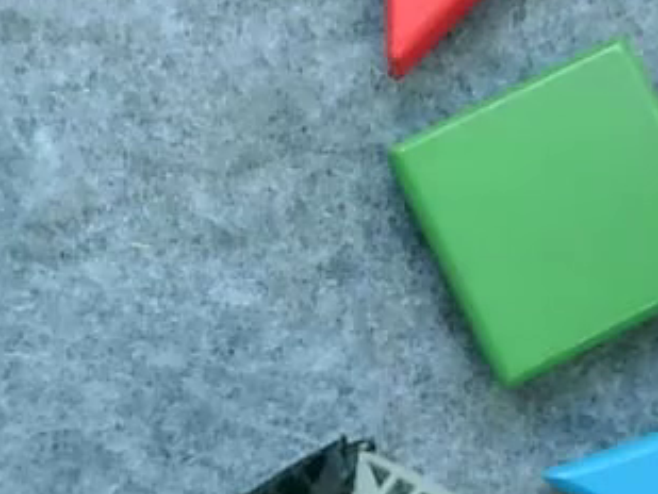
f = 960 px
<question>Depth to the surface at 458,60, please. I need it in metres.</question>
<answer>0.139</answer>
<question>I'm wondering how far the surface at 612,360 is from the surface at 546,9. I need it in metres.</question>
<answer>0.051</answer>
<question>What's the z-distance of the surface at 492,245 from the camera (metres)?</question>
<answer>0.125</answer>
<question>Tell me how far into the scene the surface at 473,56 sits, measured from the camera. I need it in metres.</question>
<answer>0.139</answer>
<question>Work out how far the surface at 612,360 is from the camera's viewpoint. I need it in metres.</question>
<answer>0.130</answer>
